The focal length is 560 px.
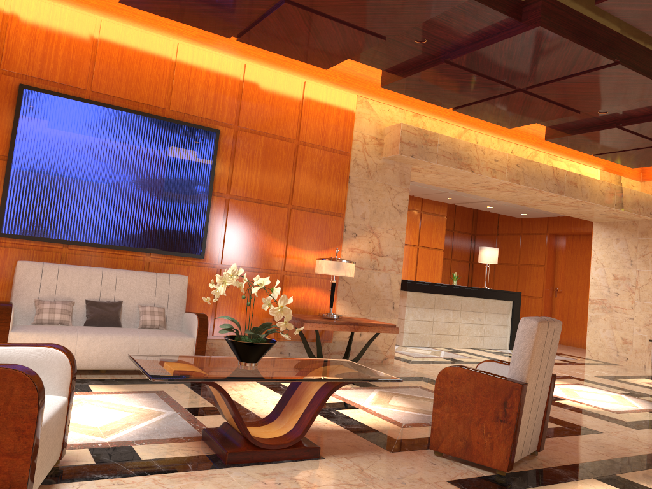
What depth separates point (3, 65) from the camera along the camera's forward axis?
17.4 ft

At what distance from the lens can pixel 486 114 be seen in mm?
7034

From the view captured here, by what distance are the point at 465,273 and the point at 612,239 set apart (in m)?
5.19

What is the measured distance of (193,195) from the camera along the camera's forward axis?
615 cm

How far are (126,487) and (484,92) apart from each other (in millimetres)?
5249

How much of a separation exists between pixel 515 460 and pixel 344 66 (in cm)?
526

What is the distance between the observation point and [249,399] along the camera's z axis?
470cm

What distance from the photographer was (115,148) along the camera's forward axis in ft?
18.8

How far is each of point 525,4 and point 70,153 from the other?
4.41 metres

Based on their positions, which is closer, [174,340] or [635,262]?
[174,340]

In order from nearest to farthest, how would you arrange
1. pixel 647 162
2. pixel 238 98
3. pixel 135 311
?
pixel 135 311, pixel 238 98, pixel 647 162

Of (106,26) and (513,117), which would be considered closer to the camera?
(106,26)

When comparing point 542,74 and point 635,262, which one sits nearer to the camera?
point 542,74

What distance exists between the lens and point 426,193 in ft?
37.4

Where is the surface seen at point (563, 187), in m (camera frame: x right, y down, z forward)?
(3.81, -0.55, 9.05)

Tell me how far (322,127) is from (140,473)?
4.98 metres

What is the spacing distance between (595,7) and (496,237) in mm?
10033

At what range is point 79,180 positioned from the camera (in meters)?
5.56

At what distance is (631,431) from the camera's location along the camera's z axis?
4.99m

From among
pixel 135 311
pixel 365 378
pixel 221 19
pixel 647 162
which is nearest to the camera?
pixel 365 378

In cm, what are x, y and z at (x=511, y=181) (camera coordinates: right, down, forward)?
(277, -61, 842)

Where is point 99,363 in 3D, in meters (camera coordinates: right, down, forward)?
(-1.99, 1.24, 4.96)

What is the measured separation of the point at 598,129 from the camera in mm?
7240
